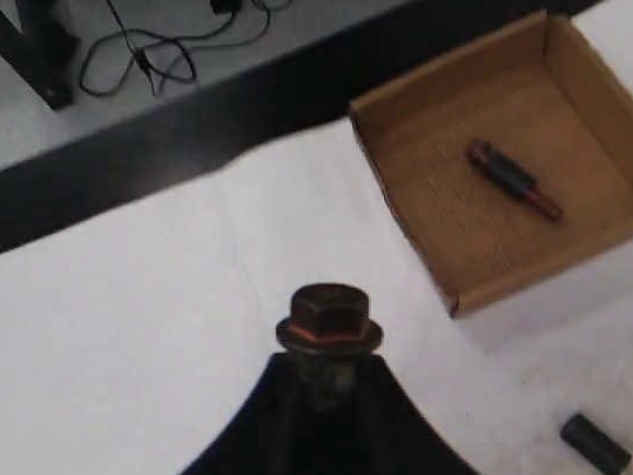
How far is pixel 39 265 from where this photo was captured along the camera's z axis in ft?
1.412

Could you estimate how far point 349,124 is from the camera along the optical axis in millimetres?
437

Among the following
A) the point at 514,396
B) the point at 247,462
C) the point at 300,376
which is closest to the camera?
the point at 247,462

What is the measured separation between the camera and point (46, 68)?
4.354 ft

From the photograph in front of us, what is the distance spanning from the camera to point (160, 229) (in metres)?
0.427

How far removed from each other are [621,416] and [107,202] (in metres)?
0.376

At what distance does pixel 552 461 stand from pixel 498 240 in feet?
0.449

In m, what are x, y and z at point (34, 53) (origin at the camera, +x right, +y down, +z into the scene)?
(-0.621, -0.406, 1.283)

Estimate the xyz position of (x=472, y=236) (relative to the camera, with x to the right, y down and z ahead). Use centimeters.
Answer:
(10.5, 0.0, 39.2)

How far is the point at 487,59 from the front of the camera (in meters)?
0.406

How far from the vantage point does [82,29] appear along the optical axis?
1.513 meters

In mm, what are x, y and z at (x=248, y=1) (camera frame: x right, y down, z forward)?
(-173, -600, 1473)

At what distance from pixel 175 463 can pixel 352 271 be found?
0.543ft

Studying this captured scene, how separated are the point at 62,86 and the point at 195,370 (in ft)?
4.006

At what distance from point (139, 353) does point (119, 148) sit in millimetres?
166

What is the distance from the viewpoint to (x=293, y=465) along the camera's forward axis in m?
0.085

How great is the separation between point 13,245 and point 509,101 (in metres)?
0.384

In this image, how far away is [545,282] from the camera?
377 mm

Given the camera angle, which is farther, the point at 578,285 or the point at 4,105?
the point at 4,105

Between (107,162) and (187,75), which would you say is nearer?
(107,162)

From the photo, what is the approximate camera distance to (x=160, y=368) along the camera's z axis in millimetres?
389

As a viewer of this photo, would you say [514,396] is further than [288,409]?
Yes

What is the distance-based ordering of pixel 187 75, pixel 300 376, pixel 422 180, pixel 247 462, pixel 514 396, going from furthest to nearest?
pixel 187 75 → pixel 422 180 → pixel 514 396 → pixel 300 376 → pixel 247 462
